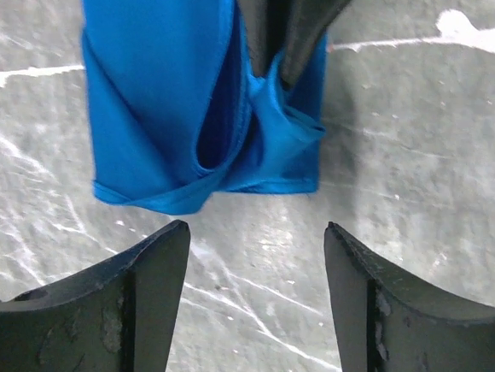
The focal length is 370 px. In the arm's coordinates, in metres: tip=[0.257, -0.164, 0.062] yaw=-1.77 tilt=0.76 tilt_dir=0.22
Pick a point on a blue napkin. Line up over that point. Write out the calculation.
Blue napkin: pixel (202, 130)
Where the gripper would land: (295, 197)
Offset right in the image ≈ -0.048 m
Offset up in the image ≈ 0.035 m
Image right, in the arm's axes = (cos(yaw), sin(yaw)) = (cos(-1.77), sin(-1.77)) = (-0.198, -0.980)
Image up, in the arm's axes = (-sin(yaw), cos(yaw)) = (0.980, -0.198)
Move = offset right * image right + offset up * image up = -0.048 * (-0.198, -0.980) + 0.035 * (0.980, -0.198) = (0.044, 0.040) m
Goal = tip + move = (0.257, -0.164) + (0.044, 0.040) = (0.301, -0.124) m
Distance to move = sqrt(0.044^2 + 0.040^2) = 0.059 m
Lined up before moving (within 0.02 m)? 0.059 >= 0.02, so no
